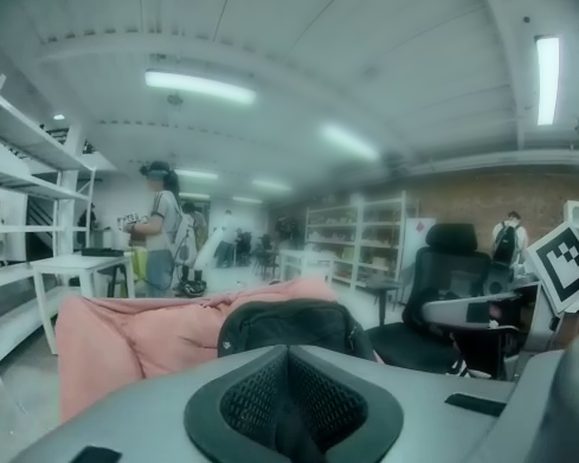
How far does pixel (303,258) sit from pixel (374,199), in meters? roughly 2.89 m
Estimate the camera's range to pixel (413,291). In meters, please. roughly 1.12 m
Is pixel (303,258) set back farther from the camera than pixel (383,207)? no
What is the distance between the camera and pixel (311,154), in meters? roughly 4.05 m
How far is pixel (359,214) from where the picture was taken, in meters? roughly 3.89 m
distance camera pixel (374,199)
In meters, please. roughly 4.27 m
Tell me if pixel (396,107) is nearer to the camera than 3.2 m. yes
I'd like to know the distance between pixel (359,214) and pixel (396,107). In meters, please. roughly 2.23 m
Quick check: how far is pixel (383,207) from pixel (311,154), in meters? roughly 2.03 m
